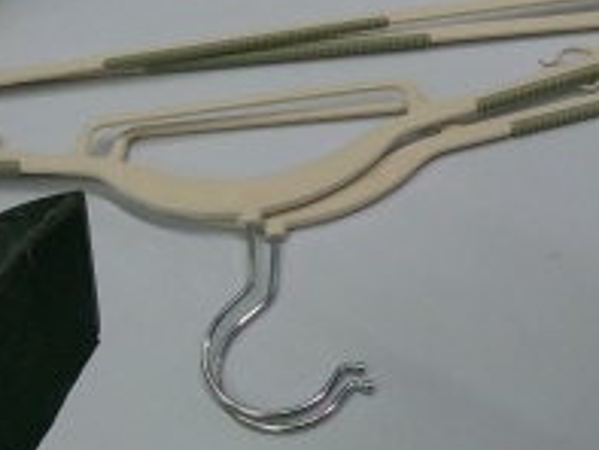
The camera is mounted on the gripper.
Distance of pixel <339, 83> from the lens in m? Answer: Roughly 0.318 m
Based on this photo, what's the distance between pixel <329, 165> and pixel <339, 83> in m? Answer: Roughly 0.063 m
What distance separates pixel <95, 256> from the camera in m? Answer: Roughly 0.265 m
Tell me the distance from the camera to pixel <329, 165>. [m] Answer: Roughly 0.274 m
Work out how far pixel <463, 183> is from the camera's viewpoint. [m] Answer: Roughly 0.264 m
What's the z-distance of pixel <150, 411> from the camera in m? Answer: Roughly 0.216 m
What distance is pixel <83, 408> from the camera at in m? Answer: Roughly 0.220 m
